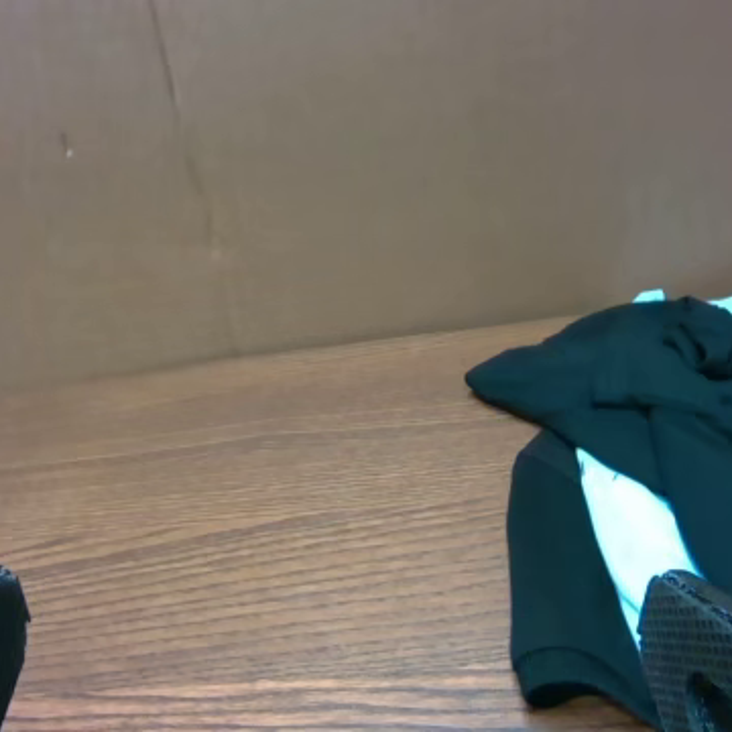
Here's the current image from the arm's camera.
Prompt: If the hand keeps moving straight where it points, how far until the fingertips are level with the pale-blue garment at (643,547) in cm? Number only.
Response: 19.2

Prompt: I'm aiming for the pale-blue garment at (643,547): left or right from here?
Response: right

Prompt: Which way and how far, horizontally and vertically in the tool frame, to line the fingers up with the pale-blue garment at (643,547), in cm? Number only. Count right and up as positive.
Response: (15.6, -15.0)

